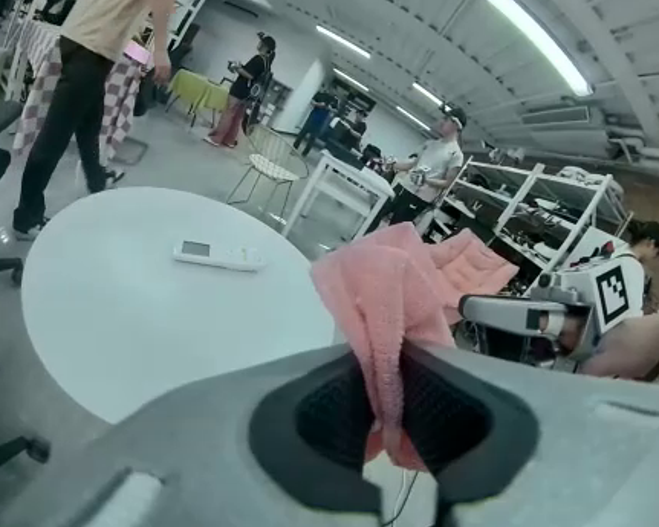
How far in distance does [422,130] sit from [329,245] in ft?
10.966

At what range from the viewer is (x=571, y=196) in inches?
57.61

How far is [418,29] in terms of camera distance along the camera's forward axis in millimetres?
2070

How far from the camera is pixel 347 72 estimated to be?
355.9 cm

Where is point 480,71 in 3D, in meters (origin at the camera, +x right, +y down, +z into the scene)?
(1.932, -2.594, 2.005)

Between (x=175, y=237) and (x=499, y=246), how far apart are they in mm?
2683

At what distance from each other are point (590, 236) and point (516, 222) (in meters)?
1.013

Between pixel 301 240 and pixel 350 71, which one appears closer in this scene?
pixel 301 240

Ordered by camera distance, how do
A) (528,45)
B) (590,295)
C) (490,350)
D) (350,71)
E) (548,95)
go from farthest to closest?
(350,71) → (548,95) → (528,45) → (490,350) → (590,295)

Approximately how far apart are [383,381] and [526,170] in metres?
3.339

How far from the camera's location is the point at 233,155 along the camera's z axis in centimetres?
283.4

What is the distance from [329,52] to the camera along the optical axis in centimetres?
355.5

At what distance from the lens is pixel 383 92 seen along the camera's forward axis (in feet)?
11.687

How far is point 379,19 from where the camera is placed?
2.316 metres

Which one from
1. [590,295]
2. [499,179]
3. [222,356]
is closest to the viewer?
[590,295]

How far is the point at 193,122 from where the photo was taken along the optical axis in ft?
9.151

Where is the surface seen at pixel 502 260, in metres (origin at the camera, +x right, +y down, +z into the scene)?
(1.428, 0.018, 1.600)

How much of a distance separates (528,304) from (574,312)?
59 millimetres

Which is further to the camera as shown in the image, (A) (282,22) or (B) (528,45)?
(A) (282,22)

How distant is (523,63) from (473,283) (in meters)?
2.594

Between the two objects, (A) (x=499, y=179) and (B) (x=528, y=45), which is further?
(A) (x=499, y=179)

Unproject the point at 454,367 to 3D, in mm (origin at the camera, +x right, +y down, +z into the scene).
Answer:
(42, 39, 72)

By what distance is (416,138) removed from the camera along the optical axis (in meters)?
3.873
